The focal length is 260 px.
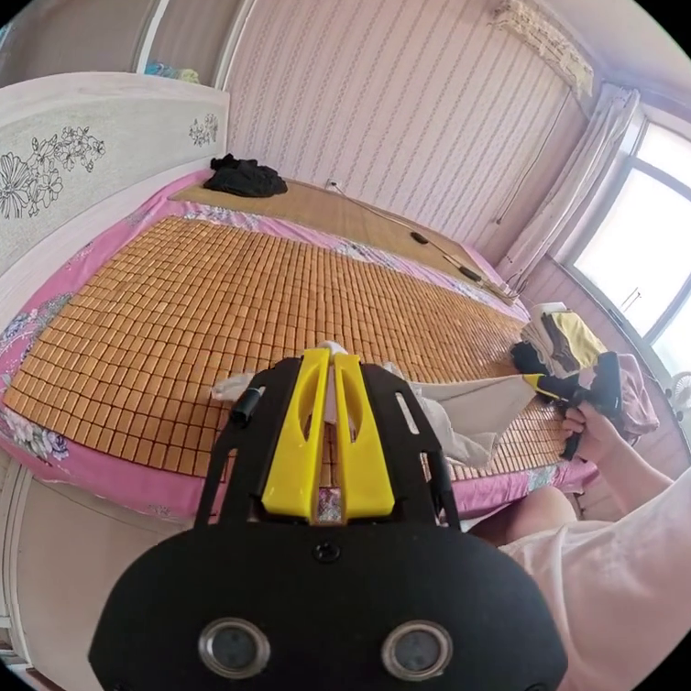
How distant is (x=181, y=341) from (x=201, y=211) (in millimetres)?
766

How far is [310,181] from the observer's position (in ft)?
5.906

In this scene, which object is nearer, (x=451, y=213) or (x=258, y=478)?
(x=258, y=478)

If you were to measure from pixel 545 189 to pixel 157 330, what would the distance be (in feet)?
10.019

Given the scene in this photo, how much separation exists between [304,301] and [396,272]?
0.548 meters

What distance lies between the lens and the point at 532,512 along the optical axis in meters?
0.484

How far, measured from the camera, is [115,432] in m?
0.313

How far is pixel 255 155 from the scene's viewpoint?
5.220ft

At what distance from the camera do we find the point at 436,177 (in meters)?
1.816

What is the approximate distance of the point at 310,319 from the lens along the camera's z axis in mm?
682

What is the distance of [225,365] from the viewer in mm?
491

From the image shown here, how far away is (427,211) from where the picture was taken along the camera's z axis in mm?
2029

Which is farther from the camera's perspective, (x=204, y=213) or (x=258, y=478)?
(x=204, y=213)

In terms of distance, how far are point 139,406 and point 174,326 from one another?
207 mm

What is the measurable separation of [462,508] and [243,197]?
5.144 feet

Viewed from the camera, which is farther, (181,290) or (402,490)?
(181,290)

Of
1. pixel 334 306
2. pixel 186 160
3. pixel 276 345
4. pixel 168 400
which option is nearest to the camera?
pixel 168 400

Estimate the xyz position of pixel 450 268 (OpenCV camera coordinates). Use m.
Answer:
(0.652, -0.474, 1.489)

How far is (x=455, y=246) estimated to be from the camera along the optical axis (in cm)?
199.9

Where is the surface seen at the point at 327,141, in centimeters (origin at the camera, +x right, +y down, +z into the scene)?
(-12.2, -153.1, 158.6)

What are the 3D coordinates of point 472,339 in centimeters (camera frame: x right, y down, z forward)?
(50.3, -2.5, 95.4)

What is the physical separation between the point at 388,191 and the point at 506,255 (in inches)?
51.45

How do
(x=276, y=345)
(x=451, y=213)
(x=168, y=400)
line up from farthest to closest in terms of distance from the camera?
(x=451, y=213) → (x=276, y=345) → (x=168, y=400)
